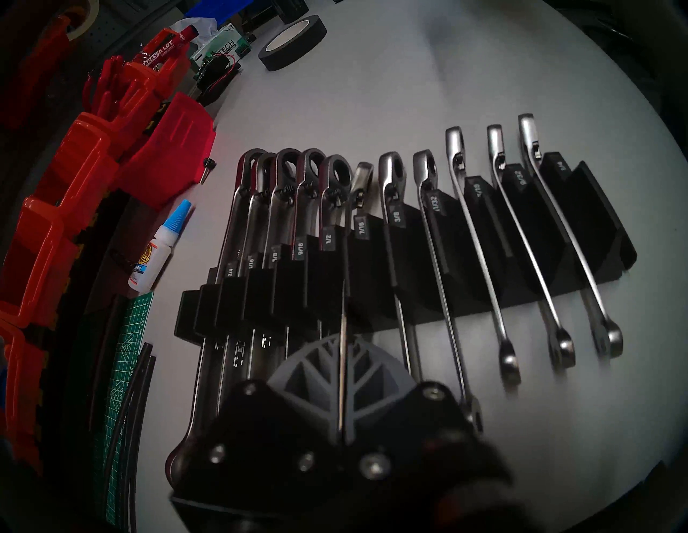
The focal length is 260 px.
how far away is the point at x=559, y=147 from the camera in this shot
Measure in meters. 0.12 m
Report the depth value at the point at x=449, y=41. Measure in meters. 0.20 m
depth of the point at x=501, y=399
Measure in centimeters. 9 cm
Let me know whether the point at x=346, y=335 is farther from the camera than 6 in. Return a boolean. false
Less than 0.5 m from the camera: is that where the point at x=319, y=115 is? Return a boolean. true
